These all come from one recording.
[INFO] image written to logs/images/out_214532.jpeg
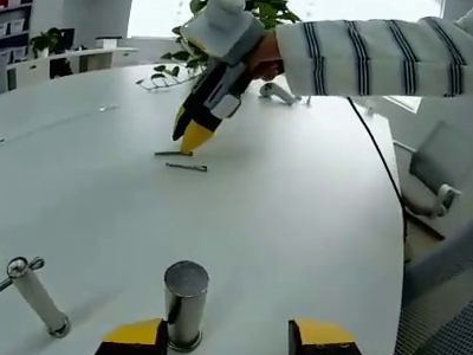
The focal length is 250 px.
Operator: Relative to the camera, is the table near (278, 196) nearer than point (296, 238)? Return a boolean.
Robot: false
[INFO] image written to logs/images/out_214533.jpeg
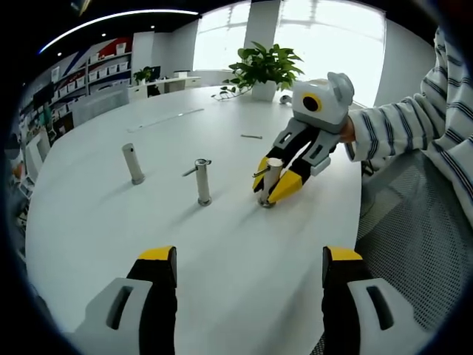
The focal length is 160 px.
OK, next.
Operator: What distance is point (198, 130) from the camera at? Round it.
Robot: about 38 cm
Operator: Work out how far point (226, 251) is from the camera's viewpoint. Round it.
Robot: about 15 cm
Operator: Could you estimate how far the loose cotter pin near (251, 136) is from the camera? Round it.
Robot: about 37 cm
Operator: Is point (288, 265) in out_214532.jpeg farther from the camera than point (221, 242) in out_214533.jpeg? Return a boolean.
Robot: true
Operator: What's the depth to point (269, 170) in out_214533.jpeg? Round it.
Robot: about 17 cm
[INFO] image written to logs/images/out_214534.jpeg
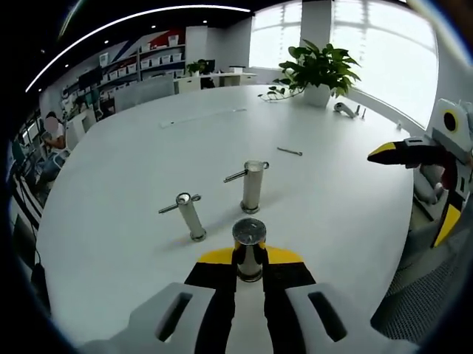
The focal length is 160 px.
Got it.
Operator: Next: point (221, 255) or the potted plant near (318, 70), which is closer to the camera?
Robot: point (221, 255)
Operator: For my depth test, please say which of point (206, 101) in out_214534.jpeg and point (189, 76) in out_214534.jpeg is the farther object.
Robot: point (189, 76) in out_214534.jpeg
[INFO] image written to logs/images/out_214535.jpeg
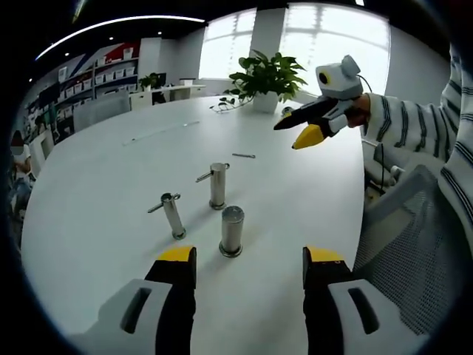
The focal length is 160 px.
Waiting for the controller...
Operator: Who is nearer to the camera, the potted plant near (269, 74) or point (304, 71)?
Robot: the potted plant near (269, 74)
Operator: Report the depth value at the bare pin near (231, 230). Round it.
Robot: about 13 cm
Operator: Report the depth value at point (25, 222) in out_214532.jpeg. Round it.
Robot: about 17 cm
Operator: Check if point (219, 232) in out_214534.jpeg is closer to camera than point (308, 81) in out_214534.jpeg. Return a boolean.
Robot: true
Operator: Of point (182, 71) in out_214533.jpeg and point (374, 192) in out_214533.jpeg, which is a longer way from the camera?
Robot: point (182, 71) in out_214533.jpeg
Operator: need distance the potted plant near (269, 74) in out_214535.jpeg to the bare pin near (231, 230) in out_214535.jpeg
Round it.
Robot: about 76 cm
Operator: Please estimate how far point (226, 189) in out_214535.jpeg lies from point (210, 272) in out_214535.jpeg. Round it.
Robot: about 14 cm
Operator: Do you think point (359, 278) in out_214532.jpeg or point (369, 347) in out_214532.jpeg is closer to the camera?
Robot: point (369, 347) in out_214532.jpeg
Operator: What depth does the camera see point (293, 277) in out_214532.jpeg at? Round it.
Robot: about 19 cm
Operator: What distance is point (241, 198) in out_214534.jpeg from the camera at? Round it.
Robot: about 20 cm
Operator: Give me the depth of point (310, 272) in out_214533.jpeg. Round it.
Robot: about 14 cm
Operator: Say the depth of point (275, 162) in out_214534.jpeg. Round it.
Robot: about 27 cm
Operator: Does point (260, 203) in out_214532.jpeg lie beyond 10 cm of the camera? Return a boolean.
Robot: true
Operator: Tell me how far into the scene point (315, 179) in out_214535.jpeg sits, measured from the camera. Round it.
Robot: about 31 cm
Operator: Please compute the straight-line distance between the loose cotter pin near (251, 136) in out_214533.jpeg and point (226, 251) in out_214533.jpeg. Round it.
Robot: about 29 cm
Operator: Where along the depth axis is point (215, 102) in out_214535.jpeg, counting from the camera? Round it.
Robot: about 93 cm
